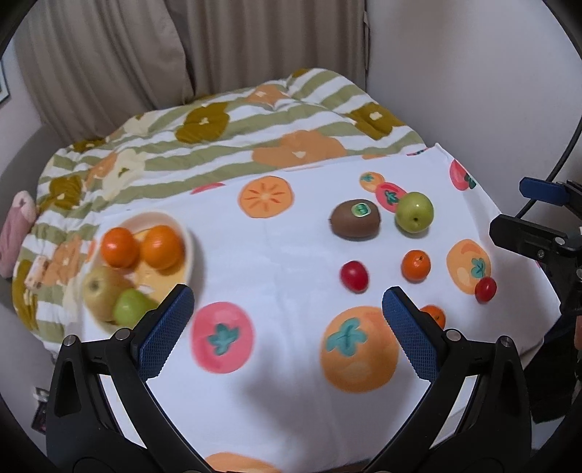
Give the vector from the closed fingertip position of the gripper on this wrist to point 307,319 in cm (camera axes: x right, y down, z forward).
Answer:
(2.0, 6.8, 9.3)

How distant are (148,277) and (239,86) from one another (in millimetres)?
1212

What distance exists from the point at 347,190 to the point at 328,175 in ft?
0.140

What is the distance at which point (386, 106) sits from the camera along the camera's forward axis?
1080 mm

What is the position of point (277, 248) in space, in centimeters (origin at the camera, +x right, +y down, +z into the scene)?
(-1.4, 3.2, 27.9)

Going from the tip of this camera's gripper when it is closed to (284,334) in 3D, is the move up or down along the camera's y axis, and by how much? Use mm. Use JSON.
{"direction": "down", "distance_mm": 83}

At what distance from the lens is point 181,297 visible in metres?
0.093

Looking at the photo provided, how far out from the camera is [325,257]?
26.7 cm

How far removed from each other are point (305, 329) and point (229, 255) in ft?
0.432

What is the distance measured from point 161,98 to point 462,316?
141.7 cm

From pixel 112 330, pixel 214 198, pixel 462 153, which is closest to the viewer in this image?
pixel 112 330

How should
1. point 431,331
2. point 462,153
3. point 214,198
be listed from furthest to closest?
point 462,153 > point 214,198 > point 431,331

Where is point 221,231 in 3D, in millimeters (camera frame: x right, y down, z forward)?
(-94, 12, 300)

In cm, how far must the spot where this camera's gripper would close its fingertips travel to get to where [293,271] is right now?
13.1

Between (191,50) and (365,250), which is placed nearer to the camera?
(365,250)

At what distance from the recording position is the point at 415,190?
0.323m

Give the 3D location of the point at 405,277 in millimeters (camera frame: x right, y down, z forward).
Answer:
(141, 67, 240)

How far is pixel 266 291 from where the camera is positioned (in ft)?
0.806

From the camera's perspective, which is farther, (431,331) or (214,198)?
(214,198)

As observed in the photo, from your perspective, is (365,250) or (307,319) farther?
(365,250)

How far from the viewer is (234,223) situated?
30.6 cm

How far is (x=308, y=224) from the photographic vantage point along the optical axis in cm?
29.8

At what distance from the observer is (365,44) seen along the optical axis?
3.111 ft

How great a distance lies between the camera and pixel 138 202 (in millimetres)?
626

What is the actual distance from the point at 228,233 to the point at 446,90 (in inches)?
37.66

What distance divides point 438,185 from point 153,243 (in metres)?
0.445

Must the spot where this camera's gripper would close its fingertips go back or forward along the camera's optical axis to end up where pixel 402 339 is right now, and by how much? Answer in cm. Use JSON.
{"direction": "back", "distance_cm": 4.9}
